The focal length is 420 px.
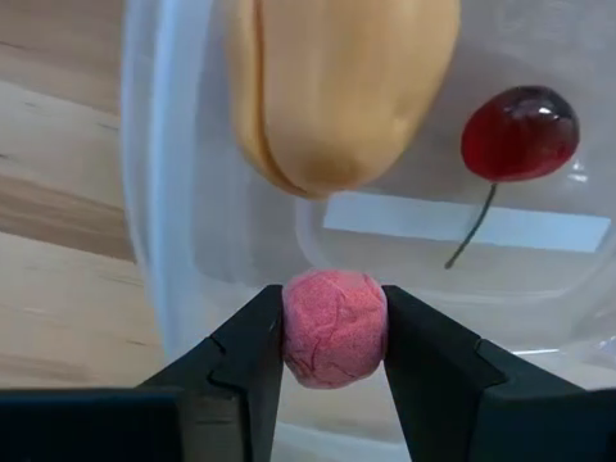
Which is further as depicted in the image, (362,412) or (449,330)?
(362,412)

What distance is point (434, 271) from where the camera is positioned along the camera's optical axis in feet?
0.45

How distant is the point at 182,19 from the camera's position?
9.9cm

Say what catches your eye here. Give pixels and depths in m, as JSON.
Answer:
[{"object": "red cherry", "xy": [519, 132], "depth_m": 0.096}]

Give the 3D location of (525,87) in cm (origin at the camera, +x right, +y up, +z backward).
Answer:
(5.1, 3.4, -9.9)

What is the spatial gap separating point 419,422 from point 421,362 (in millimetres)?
12

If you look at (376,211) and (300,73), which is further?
(376,211)

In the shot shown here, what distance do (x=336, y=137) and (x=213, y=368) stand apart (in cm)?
4.3

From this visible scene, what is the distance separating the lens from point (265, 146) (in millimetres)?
73

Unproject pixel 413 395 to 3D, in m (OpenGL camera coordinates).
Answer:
(0.021, -0.033, -0.082)

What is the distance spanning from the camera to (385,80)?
0.07 meters

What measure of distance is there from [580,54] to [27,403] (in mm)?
136

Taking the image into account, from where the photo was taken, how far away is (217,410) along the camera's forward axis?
4.5cm

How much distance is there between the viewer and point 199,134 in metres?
0.11

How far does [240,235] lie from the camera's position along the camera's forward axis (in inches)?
4.94

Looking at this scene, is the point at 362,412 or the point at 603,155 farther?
the point at 362,412

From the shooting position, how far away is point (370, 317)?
9.1cm

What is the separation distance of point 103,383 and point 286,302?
97mm
